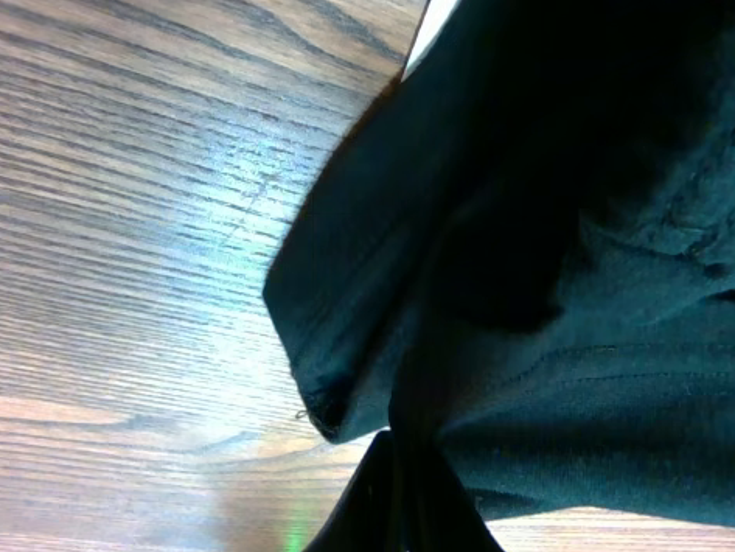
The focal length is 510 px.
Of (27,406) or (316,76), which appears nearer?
(316,76)

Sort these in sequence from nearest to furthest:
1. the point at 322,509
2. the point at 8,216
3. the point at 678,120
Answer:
the point at 678,120, the point at 8,216, the point at 322,509

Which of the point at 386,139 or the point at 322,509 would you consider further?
the point at 322,509

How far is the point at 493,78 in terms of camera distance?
0.345ft

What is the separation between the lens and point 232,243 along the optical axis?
5.38 inches

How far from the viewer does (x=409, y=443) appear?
8.5cm

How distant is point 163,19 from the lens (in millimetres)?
101

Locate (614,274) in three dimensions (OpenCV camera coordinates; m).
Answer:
(0.063, 0.000, 0.124)

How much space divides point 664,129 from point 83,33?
120 mm

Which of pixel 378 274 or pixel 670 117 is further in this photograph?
pixel 378 274

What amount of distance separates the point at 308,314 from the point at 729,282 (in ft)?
0.387

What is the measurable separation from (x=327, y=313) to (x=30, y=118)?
3.20 inches

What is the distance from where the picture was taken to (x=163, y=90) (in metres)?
0.110

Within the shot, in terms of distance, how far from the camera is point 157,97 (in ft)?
0.364

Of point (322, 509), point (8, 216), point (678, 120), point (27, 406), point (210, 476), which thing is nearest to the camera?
point (678, 120)

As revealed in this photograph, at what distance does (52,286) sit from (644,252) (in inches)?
6.29

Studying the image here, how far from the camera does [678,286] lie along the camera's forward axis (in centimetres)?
12.8

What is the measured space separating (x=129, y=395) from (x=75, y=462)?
0.189 feet

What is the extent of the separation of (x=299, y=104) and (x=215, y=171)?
0.027 metres

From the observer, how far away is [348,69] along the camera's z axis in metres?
0.106

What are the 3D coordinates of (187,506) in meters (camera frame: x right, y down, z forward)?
(-0.083, 0.107, 0.240)

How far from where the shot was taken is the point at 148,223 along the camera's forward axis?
133 mm

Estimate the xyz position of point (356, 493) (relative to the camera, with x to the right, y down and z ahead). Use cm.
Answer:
(-0.1, 2.9, 6.8)
